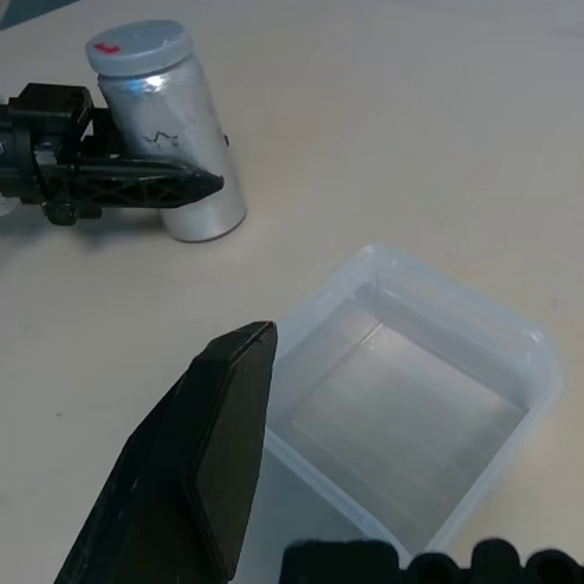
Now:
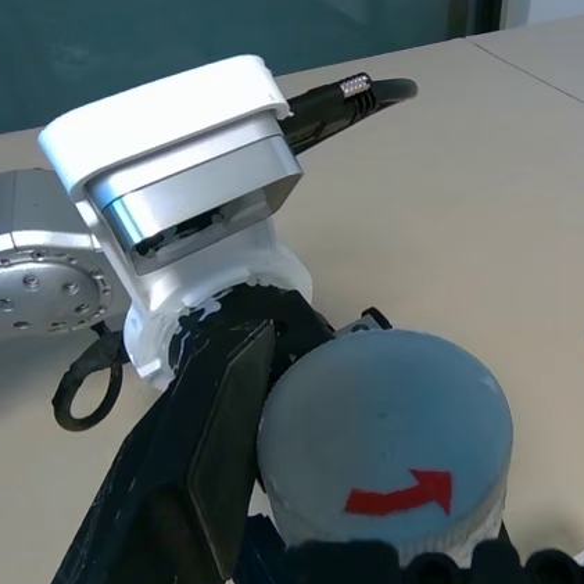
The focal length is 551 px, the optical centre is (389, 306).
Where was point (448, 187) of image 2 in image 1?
[219, 78]
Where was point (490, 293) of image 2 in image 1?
[275, 146]
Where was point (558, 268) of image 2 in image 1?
[333, 110]
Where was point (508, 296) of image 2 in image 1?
[292, 143]
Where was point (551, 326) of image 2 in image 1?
[335, 154]
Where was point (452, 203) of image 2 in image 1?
[226, 89]
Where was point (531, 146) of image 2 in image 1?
[291, 27]
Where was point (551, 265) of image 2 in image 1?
[326, 110]
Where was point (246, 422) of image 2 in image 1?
on the gripper
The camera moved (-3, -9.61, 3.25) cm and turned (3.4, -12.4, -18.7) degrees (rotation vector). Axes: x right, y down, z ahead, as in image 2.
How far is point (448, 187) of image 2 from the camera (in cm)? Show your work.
Match in image 1: (219, 78)
Lens distortion: small
Corrected for the turn = (219, 78) rotated by (-3.4, 12.4, 18.7) degrees = (415, 99)
Parallax in y = 99 - 187 = -88 px
Pixels from centre = 99 - 306 = -207 px
Depth = (focal length · move down - pixels from centre · move ahead) / parallax = (551 · (-9.61) - (-207) · 3.25) / (-88) = (-5295.11 - (-672.75)) / (-88) = -4622.36 / (-88) = 52.5 cm
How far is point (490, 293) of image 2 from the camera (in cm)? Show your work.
Match in image 1: (275, 146)
Lens distortion: small
Corrected for the turn = (275, 146) rotated by (-3.4, 12.4, 18.7) degrees = (445, 174)
Parallax in y = 174 - 293 = -119 px
Pixels from centre = 174 - 306 = -132 px
Depth = (focal length · move down - pixels from centre · move ahead) / parallax = (551 · (-9.61) - (-132) · 3.25) / (-119) = (-5295.11 - (-429)) / (-119) = -4866.11 / (-119) = 40.9 cm
